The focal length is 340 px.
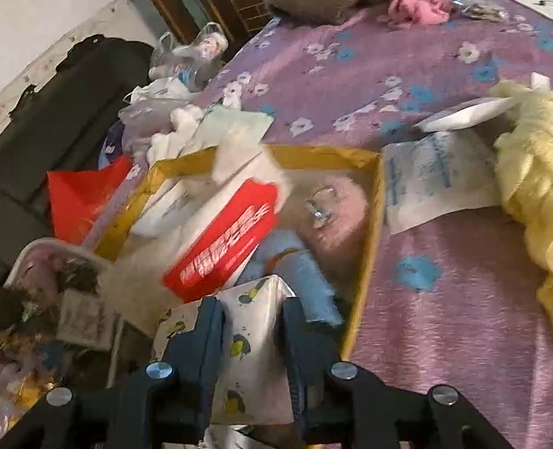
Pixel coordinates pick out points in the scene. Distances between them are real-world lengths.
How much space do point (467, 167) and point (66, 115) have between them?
4.017 ft

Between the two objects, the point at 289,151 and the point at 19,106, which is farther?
the point at 19,106

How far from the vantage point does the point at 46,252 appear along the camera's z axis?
0.144 meters

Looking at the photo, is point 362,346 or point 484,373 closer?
point 484,373

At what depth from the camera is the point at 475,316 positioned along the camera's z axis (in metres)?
0.145

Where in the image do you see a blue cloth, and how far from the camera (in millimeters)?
[298, 276], 157 millimeters

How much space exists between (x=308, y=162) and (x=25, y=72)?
4.548ft

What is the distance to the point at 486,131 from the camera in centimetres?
17.8

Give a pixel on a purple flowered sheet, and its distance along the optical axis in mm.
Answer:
(445, 331), 148 mm

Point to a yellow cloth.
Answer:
(543, 189)

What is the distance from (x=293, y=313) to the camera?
107mm

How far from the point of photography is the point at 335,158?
0.196m

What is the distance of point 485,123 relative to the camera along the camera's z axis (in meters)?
0.178

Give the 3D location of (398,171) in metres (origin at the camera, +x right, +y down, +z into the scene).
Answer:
(0.078, -0.034, 0.203)

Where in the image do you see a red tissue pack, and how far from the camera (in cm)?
[227,244], 16.3 cm

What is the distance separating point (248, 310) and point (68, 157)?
1131mm

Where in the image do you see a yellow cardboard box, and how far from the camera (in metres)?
(369, 233), 0.161 metres

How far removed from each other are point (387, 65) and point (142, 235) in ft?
0.947

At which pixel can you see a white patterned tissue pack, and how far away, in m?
[249, 342], 0.104 m

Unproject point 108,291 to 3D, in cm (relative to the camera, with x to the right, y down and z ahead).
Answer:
(-8.0, 3.3, 14.6)

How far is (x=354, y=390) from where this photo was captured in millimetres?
71

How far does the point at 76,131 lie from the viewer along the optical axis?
99.8 centimetres

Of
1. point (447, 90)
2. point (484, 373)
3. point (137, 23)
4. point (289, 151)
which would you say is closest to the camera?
point (484, 373)
